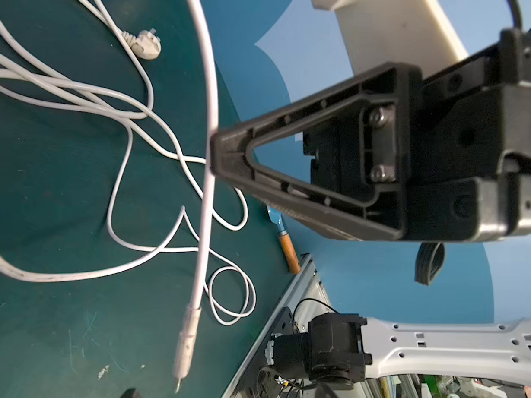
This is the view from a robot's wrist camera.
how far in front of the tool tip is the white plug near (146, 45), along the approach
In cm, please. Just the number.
40.9

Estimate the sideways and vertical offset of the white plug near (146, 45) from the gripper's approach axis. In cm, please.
left by 11.6; up by 11.6

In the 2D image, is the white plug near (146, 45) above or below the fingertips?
above

